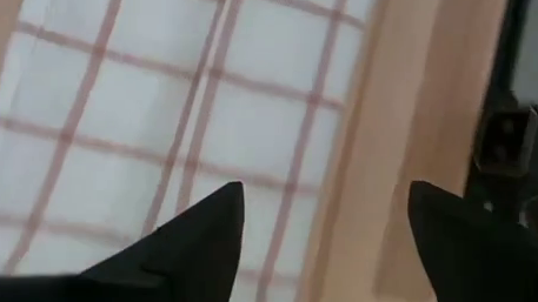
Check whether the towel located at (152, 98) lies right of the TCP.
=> Nope
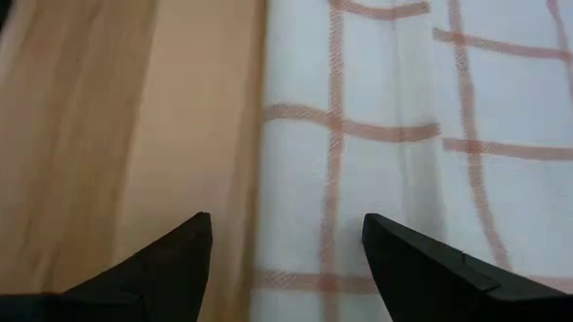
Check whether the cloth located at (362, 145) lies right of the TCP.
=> Yep
